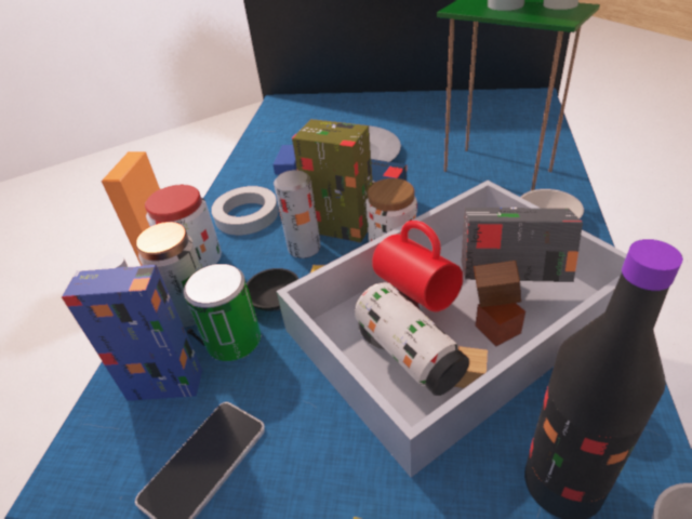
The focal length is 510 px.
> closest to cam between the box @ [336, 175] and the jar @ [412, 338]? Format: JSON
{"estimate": "jar"}
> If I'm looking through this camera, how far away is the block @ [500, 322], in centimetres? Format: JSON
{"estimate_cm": 62.1}
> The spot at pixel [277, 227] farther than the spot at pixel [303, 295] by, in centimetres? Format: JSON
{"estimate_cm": 20.9}
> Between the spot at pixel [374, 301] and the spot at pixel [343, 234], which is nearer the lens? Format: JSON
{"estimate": "spot at pixel [374, 301]"}
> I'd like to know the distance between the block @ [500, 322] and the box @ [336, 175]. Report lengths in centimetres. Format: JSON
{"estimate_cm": 31.6}
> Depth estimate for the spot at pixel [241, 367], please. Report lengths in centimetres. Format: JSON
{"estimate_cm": 66.1}
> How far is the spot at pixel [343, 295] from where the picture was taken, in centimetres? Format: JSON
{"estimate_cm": 72.1}
